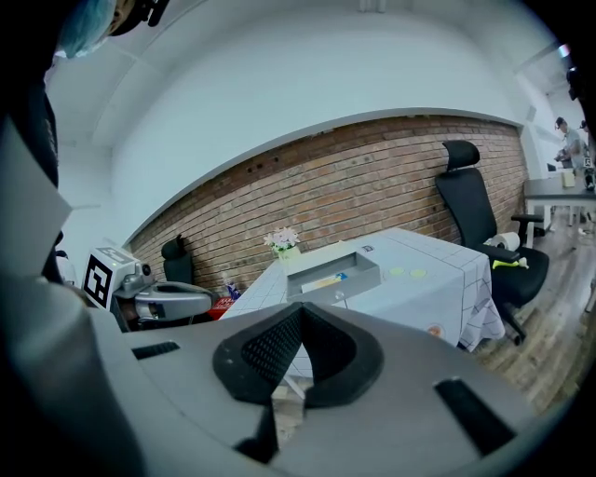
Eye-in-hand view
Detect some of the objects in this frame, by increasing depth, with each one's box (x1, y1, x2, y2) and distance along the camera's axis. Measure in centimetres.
gray tray: [287, 252, 381, 305]; 32.0 cm
flower bouquet: [264, 227, 300, 261]; 72.2 cm
black office chair: [161, 235, 193, 284]; 96.6 cm
red box: [207, 297, 234, 320]; 100.1 cm

